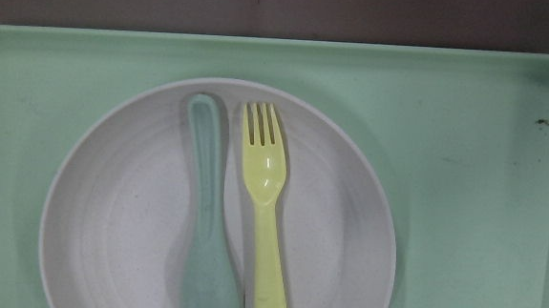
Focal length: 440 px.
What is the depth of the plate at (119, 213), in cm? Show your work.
Actual size ≈ 19.8 cm
Edges: (46, 201), (390, 295)
Size in pixels = √((390 - 46)² + (295 - 201)²) = 357 px
Distance = focal length · actual size / size in pixels = 440 · 19.8 / 357 = 24.4 cm
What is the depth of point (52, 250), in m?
0.25
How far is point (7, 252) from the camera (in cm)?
27.0
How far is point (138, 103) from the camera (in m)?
0.24
